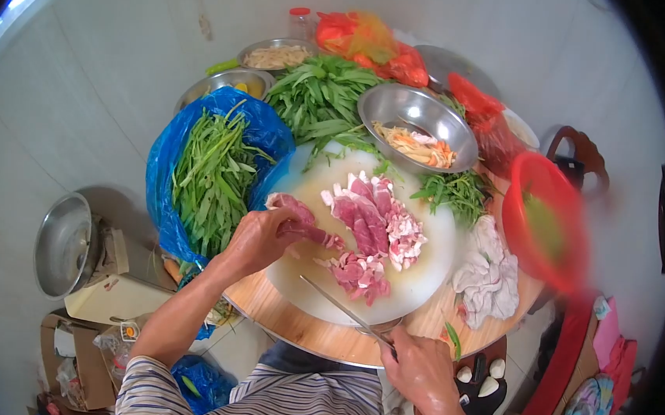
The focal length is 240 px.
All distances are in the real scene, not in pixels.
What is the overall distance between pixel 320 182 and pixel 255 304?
28.3 cm

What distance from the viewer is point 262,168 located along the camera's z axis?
0.50 metres

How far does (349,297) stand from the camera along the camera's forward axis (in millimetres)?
396

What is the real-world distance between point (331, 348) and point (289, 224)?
0.785 feet

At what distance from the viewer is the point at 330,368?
0.46 meters

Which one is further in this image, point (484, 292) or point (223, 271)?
point (484, 292)

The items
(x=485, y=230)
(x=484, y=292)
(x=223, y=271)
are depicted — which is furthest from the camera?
(x=485, y=230)

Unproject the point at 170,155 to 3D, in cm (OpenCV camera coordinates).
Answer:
(-32.2, -11.0, 39.8)

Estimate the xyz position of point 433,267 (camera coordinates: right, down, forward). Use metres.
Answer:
(0.202, 0.116, 0.435)

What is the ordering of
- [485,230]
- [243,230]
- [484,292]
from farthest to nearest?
[485,230] → [484,292] → [243,230]

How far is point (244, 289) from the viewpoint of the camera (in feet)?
1.38

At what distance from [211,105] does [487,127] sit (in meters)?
0.74

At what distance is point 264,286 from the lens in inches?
16.76

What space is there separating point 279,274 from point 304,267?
0.155ft

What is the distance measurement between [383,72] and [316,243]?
26.11 inches

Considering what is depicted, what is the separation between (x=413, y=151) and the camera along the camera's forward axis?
0.52 m

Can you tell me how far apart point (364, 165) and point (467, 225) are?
0.28 metres

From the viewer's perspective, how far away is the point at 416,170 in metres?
0.51

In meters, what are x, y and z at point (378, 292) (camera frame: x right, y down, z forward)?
(0.084, 0.148, 0.400)

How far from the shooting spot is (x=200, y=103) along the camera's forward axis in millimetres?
436

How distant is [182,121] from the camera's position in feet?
1.34

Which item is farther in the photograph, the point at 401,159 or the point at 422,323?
the point at 401,159

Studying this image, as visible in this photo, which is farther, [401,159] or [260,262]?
[401,159]
